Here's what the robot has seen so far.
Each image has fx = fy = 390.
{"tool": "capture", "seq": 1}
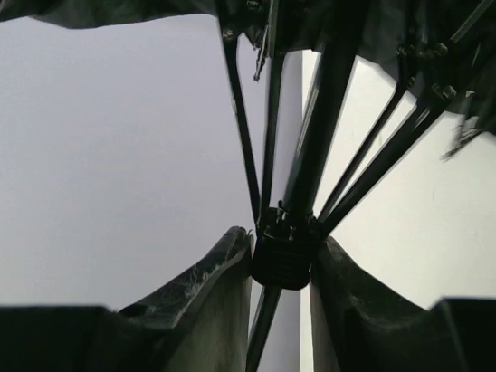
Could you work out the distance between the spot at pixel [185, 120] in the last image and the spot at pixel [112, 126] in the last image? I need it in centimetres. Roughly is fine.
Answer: I get 13 centimeters.
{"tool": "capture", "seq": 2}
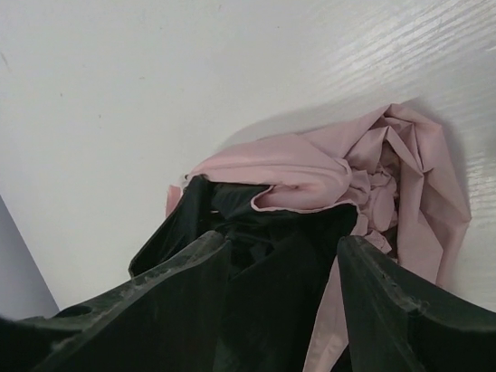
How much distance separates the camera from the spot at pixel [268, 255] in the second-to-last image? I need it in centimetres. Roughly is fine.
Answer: It's about 12 centimeters away.
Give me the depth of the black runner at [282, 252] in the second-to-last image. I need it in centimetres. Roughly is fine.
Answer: I'd say 12 centimeters.
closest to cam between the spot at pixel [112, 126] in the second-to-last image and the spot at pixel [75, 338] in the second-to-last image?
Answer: The spot at pixel [75, 338] in the second-to-last image is the nearer one.
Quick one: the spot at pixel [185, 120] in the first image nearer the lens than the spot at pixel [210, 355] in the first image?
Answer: no
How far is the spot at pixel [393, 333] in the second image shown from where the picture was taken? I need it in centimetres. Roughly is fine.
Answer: Estimated at 7 centimeters.
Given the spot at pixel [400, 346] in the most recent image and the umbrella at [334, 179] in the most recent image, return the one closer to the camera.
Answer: The spot at pixel [400, 346] in the most recent image is nearer.
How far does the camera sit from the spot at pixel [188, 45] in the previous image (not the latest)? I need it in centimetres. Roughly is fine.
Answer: Roughly 78 centimeters.
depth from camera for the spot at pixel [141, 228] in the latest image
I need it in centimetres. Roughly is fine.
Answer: That's 43 centimeters.
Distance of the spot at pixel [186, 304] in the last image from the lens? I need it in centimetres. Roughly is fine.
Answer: The depth is 9 centimeters.
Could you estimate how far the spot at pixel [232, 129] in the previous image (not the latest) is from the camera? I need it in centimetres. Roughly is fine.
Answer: Maybe 78 centimeters.
